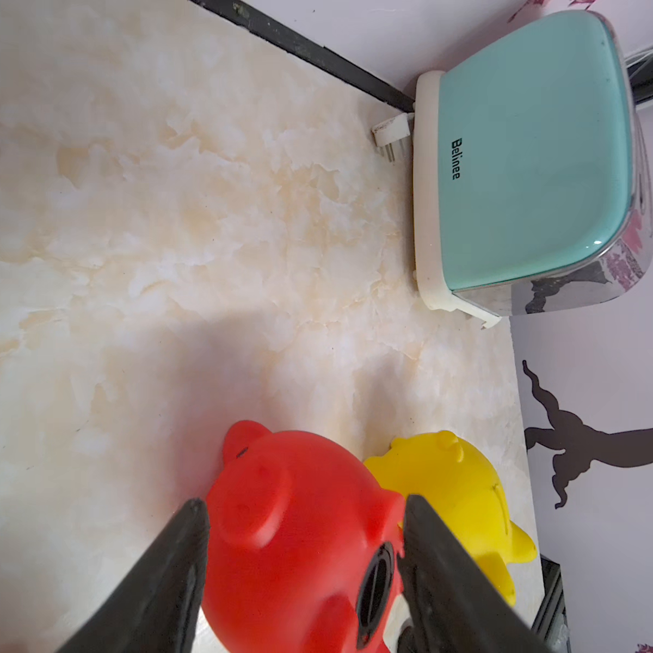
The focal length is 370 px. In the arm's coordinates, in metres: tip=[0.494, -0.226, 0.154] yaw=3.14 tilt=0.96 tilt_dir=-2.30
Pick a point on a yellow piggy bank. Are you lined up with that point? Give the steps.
Yellow piggy bank: pixel (433, 466)
Spot straight below the gripper: (126, 454)
Gap right in the picture ≈ 0.209 m
Gap up in the picture ≈ -0.025 m
Picture right, in the arm's axes = (cos(yaw), sin(yaw)) = (cos(3.14), sin(3.14)) = (-1.000, 0.002)
Picture up, in the arm's axes = (-sin(yaw), cos(yaw)) = (-0.002, -1.000)
Move = gap right × picture right + gap up × picture up = 0.209 × (-1.000, 0.002) + (-0.025) × (-0.002, -1.000) = (-0.209, 0.025) m
New position = tip + move = (0.494, -0.226) + (-0.209, 0.025) = (0.285, -0.201) m
Distance to move = √((-0.209)² + 0.025²) = 0.210 m
Lined up (within 0.02 m)? 0.210 ≥ 0.02, so no
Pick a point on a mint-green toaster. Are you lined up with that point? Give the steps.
Mint-green toaster: pixel (531, 175)
Spot straight below the gripper: (126, 454)
Gap right in the picture ≈ 0.299 m
Gap up in the picture ≈ 0.211 m
Picture right, in the arm's axes = (cos(yaw), sin(yaw)) = (cos(3.14), sin(3.14)) = (-1.000, 0.002)
Picture up, in the arm's axes = (-sin(yaw), cos(yaw)) = (-0.002, -1.000)
Move = gap right × picture right + gap up × picture up = 0.299 × (-1.000, 0.002) + 0.211 × (-0.002, -1.000) = (-0.299, -0.210) m
New position = tip + move = (0.494, -0.226) + (-0.299, -0.210) = (0.195, -0.436) m
Distance to move = √((-0.299)² + (-0.210)²) = 0.365 m
Lined up (within 0.02 m)? 0.365 ≥ 0.02, so no
